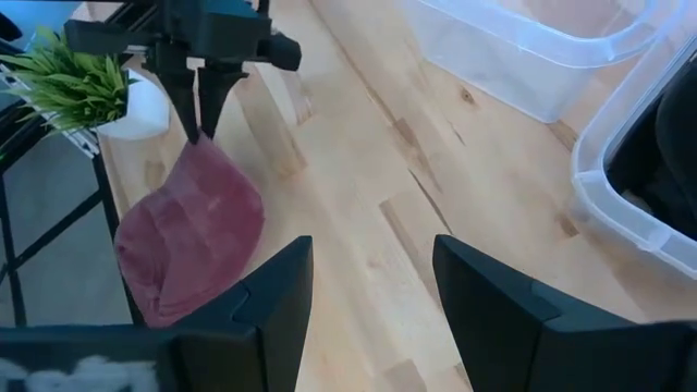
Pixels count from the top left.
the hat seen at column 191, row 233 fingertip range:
32.0 cm.
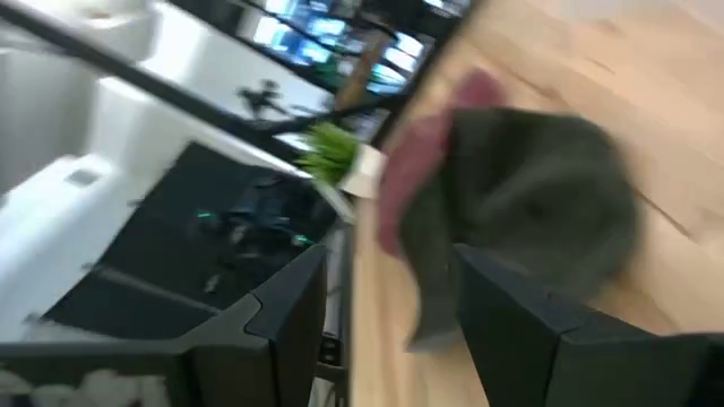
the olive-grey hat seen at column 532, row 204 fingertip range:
20.6 cm.
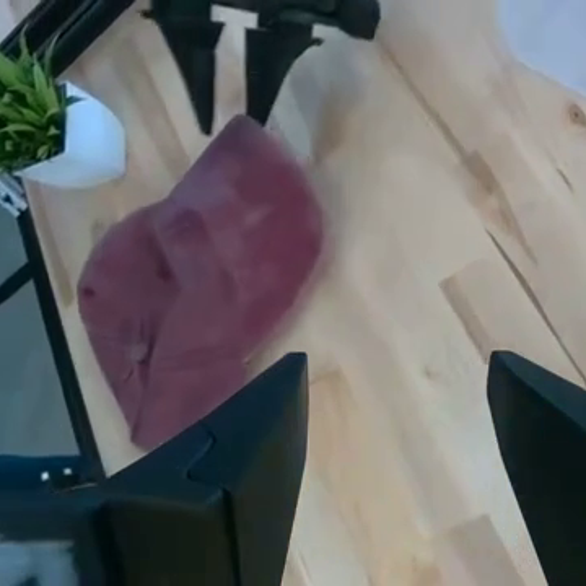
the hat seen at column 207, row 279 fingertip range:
30.3 cm.
